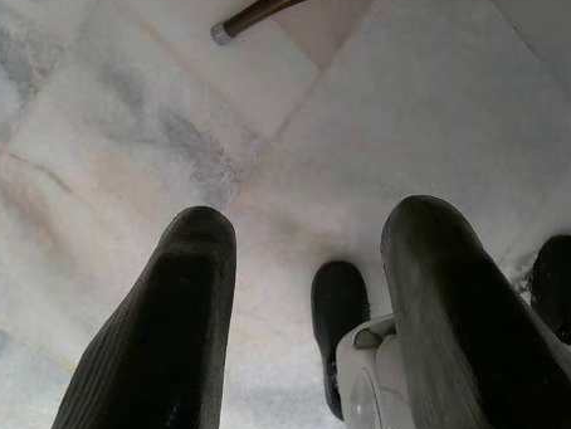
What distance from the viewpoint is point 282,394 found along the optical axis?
25.97 inches

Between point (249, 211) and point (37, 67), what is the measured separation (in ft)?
1.093

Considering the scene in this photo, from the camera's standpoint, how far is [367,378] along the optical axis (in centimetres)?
34.6

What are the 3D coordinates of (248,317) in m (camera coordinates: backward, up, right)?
(-0.659, -0.131, -0.047)

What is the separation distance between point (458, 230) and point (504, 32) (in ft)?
2.181

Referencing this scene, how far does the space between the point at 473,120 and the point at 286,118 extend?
0.238 metres

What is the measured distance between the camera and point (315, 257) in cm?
65.9

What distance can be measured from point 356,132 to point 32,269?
0.450m

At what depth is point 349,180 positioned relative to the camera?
657 mm

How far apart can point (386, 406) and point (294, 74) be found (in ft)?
1.512

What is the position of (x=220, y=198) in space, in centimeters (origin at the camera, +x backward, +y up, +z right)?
(-65.6, 2.1, -8.2)

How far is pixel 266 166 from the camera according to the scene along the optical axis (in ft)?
2.150

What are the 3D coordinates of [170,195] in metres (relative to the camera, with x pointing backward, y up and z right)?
(-0.656, 0.024, -0.146)

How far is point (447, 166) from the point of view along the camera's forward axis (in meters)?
0.658

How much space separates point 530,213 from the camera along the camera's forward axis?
26.06 inches

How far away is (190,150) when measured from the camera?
25.79 inches

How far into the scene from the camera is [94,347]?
0.071 m

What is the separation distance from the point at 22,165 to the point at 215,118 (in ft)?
0.843
